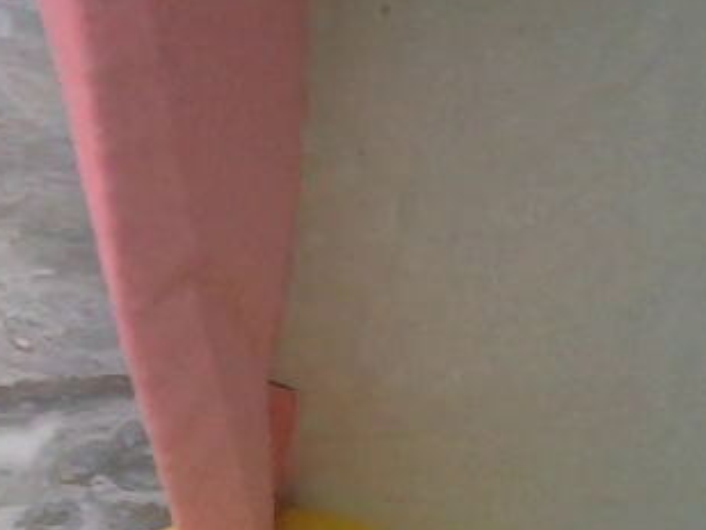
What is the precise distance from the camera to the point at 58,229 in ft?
1.156

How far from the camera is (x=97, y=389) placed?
32.0 cm

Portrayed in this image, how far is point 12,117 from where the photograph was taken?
15.05 inches

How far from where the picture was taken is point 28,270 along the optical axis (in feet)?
1.139

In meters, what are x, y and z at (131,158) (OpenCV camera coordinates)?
(-0.014, -0.007, 0.054)

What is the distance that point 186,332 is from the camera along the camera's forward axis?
0.060m

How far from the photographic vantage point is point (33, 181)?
366mm

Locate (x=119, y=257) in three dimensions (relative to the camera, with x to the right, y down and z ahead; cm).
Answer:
(-1.5, 0.0, 5.5)

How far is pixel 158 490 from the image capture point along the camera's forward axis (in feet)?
0.982

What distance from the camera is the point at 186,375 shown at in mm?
61

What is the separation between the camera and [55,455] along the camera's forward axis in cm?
31.3

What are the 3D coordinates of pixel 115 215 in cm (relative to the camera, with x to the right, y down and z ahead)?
(-1.5, -0.3, 5.4)
